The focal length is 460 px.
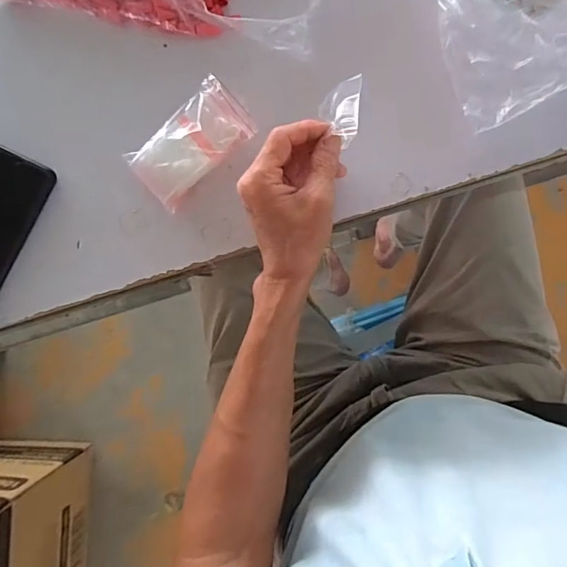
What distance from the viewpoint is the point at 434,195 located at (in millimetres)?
397

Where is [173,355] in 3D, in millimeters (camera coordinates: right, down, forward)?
(-294, 187, 1350)

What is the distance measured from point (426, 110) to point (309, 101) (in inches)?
5.20

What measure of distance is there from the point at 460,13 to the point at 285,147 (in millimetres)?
205

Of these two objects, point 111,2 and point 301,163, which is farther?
point 111,2

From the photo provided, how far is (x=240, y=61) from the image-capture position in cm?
42.5

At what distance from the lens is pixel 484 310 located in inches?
19.82

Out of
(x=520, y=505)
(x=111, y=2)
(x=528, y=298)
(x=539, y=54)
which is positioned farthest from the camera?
(x=528, y=298)

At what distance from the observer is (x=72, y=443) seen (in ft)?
4.210

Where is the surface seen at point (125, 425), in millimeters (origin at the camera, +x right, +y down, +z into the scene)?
(-405, 358, 1324)

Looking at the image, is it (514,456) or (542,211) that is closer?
(514,456)

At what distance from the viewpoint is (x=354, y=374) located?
507 mm

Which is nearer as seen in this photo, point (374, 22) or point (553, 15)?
point (553, 15)

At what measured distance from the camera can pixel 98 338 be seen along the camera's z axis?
4.182 ft

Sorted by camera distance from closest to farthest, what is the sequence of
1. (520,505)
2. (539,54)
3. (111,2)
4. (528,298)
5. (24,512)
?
1. (520,505)
2. (539,54)
3. (111,2)
4. (528,298)
5. (24,512)

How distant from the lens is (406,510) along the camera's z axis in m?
0.332

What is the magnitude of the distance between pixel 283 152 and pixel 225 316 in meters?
0.260

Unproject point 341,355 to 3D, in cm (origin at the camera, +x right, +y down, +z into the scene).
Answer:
(7.8, 8.8, 60.3)

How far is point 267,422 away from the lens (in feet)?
1.270

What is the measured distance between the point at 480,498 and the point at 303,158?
0.280 meters

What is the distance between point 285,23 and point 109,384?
1.131 metres

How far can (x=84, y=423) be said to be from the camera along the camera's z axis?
1317 millimetres

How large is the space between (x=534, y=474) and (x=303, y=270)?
217 mm
